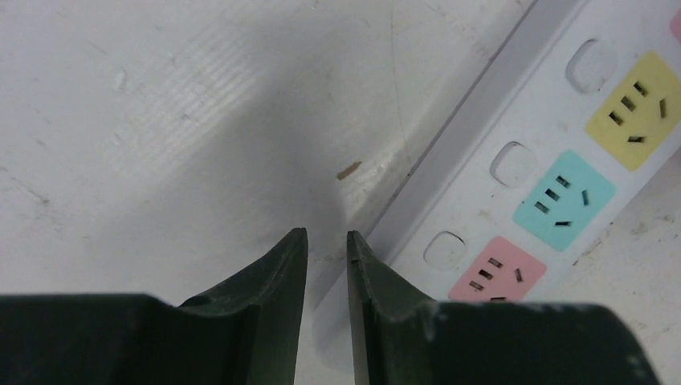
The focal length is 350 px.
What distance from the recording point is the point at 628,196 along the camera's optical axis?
13.8 centimetres

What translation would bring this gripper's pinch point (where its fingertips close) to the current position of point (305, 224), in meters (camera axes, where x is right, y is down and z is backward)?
(-0.010, -0.004, -0.009)

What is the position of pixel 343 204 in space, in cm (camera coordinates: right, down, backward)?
(0.2, 0.4, -15.8)

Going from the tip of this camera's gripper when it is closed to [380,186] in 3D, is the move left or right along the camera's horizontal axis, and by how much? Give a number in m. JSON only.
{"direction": "right", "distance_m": 0.024}

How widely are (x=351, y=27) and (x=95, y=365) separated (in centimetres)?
13.2

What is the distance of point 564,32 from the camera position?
116 mm

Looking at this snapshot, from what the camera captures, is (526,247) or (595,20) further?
(526,247)

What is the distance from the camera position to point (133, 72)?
0.415ft

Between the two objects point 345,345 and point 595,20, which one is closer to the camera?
point 595,20

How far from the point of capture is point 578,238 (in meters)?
0.14

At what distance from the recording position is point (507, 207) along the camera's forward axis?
0.13 meters

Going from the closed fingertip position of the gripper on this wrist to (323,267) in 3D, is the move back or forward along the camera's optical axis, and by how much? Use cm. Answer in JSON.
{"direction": "forward", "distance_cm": 1.9}

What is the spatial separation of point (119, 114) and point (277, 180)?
0.07 meters

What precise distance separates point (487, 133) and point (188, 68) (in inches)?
4.43

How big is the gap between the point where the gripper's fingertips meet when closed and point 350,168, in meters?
0.03

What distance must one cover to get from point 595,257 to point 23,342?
0.24 metres

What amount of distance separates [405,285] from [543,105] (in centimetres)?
8.7

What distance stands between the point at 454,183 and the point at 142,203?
0.13 meters

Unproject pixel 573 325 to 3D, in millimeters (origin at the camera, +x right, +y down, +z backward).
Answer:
(22, 12, -32)

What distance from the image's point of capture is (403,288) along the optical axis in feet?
0.28

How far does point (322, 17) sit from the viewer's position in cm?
12.9

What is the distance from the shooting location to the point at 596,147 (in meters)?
0.13

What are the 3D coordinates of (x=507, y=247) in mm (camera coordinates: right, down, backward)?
(68, 21, -140)

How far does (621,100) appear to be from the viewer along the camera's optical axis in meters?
0.12
